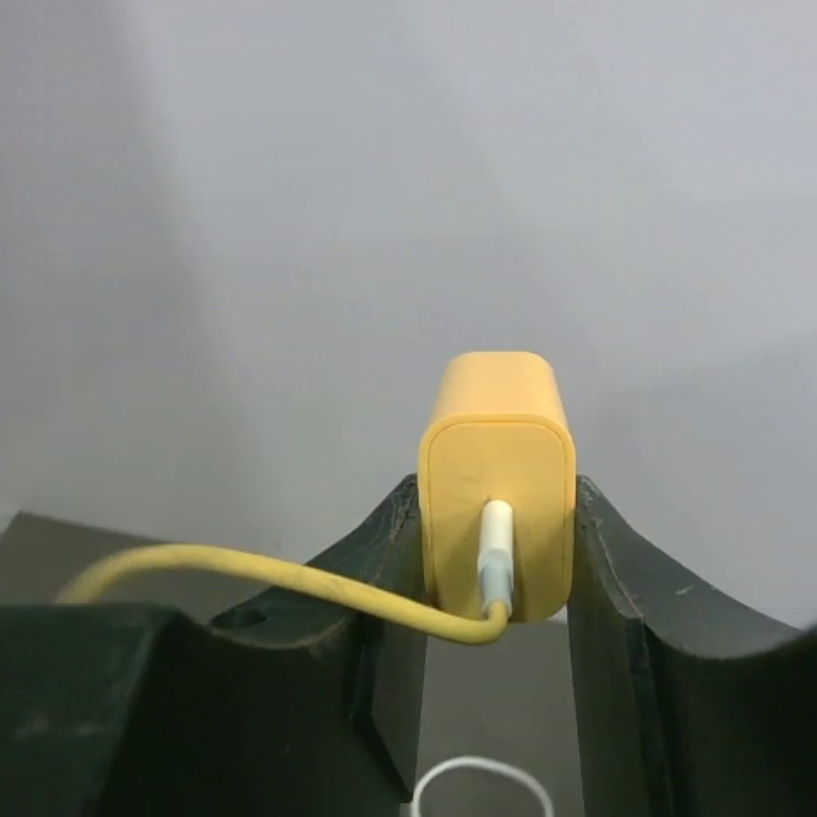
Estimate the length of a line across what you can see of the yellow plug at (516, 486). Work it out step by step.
Real size ≈ 2.8 cm
Edge pixels: (419, 486), (574, 486)
Size in the image = 574 - 419 = 155 px
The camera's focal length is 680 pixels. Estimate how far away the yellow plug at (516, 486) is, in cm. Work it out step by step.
Distance = focal length · real size / size in the image = 680 · 2.8 / 155 = 12.3 cm
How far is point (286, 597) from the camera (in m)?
0.083
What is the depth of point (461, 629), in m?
0.091
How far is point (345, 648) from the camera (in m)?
0.070
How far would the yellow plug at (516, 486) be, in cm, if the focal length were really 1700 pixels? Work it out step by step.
Distance = focal length · real size / size in the image = 1700 · 2.8 / 155 = 30.7 cm
